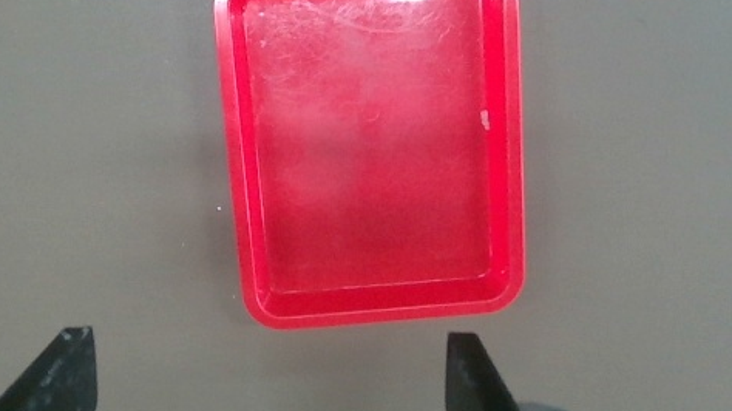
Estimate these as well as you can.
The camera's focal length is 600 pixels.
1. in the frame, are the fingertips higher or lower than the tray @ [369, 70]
lower
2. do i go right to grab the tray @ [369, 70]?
yes
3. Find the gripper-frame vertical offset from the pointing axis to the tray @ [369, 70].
up by 67 mm
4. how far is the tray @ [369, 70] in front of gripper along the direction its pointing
397 mm
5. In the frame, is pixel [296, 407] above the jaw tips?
no
